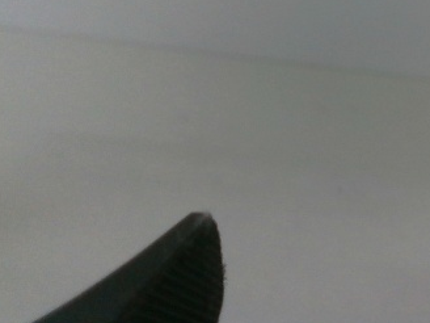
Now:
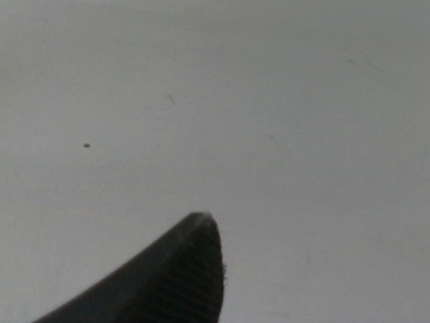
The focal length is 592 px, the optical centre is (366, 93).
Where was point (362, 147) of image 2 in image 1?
[342, 286]
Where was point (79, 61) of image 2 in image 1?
[81, 194]
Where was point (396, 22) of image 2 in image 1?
[378, 145]
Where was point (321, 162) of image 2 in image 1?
[303, 303]
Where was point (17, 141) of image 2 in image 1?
[23, 284]
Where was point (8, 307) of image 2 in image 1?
out of view
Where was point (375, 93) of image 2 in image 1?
[356, 225]
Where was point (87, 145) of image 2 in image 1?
hidden
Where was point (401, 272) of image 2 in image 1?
out of view
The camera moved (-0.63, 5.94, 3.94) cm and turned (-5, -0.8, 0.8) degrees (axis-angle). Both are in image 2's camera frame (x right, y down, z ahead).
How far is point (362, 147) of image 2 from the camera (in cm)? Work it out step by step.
Same point in image 1: (342, 286)
Lens distortion: small
Corrected for the turn = (342, 286) rotated by (5, 0.8, -0.8) degrees = (353, 230)
Parallax in y = 230 - 147 = 83 px
Pixels from centre = 230 - 93 = 137 px
Depth = (focal length * move down - pixels from centre * move ahead) / parallax = (592 * 5.94 - 137 * 3.94) / 83 = (3516.48 - 539.78) / 83 = 2976.7 / 83 = 35.9 cm
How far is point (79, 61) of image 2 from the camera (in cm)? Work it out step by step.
Same point in image 1: (81, 194)
Lens distortion: small
Corrected for the turn = (81, 194) rotated by (5, 0.8, -0.8) degrees = (95, 145)
Parallax in y = 145 - 61 = 84 px
Pixels from centre = 145 - 93 = 52 px
Depth = (focal length * move down - pixels from centre * move ahead) / parallax = (592 * 5.94 - 52 * 3.94) / 84 = (3516.48 - 204.88) / 84 = 3311.6 / 84 = 39.4 cm
